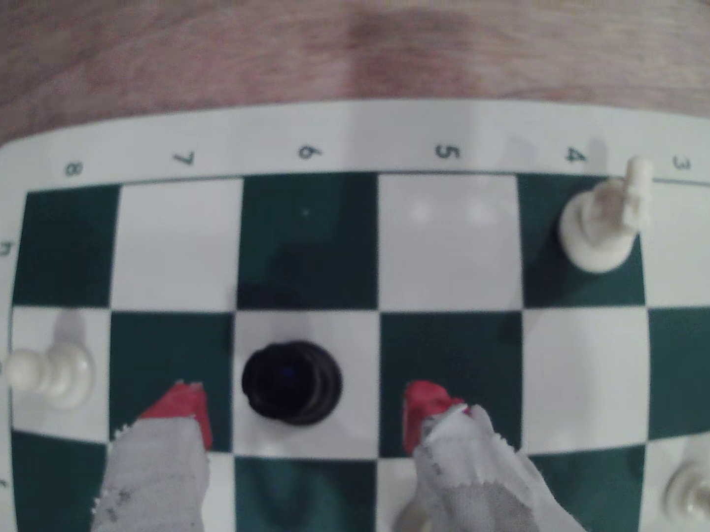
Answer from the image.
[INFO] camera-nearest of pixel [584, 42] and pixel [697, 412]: pixel [697, 412]
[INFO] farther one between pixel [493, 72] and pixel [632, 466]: pixel [493, 72]
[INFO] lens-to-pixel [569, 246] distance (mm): 153
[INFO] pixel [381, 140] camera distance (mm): 166
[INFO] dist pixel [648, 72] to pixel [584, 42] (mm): 24
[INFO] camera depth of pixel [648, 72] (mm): 167
